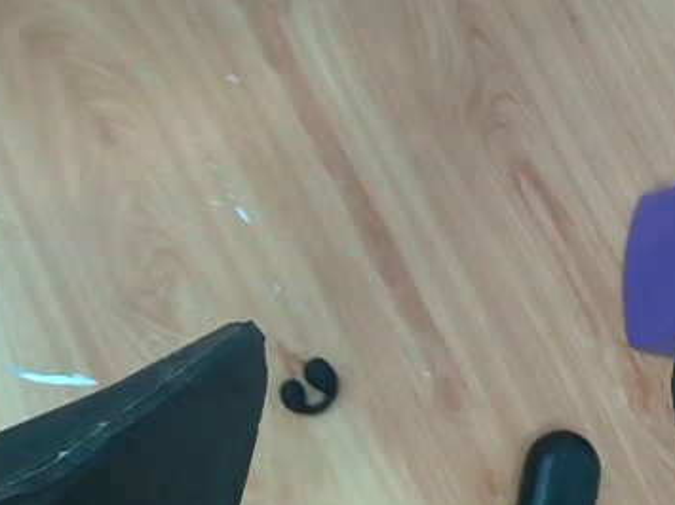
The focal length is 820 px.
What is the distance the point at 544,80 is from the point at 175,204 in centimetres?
21.6

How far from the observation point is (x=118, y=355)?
372 mm

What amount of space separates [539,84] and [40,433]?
40.0 centimetres

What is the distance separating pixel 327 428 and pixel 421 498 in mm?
55

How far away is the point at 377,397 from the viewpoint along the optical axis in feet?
1.28

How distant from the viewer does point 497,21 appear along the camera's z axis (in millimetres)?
462

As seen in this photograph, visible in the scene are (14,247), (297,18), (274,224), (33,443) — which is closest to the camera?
(33,443)

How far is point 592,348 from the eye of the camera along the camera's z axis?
42.0 cm

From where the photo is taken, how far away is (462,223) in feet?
1.39

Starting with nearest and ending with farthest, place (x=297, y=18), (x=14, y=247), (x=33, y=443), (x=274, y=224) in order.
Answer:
1. (x=33, y=443)
2. (x=14, y=247)
3. (x=274, y=224)
4. (x=297, y=18)

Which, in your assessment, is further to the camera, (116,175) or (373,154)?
(373,154)

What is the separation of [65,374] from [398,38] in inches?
9.22

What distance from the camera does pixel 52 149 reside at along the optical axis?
390mm

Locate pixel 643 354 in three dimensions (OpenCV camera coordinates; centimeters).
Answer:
(16.7, 5.6, 42.5)

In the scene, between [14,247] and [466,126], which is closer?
[14,247]

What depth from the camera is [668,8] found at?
1.626 ft

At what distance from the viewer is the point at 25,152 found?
1.271ft

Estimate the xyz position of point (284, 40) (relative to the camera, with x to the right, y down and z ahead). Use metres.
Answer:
(-0.025, -0.108, 0.430)

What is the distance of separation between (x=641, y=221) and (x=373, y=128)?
0.514 ft

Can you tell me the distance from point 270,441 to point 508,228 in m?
0.16

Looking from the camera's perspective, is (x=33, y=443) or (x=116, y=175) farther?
(x=116, y=175)

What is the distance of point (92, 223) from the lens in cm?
38.5

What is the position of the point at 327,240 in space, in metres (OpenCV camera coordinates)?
(-0.003, -0.006, 0.405)
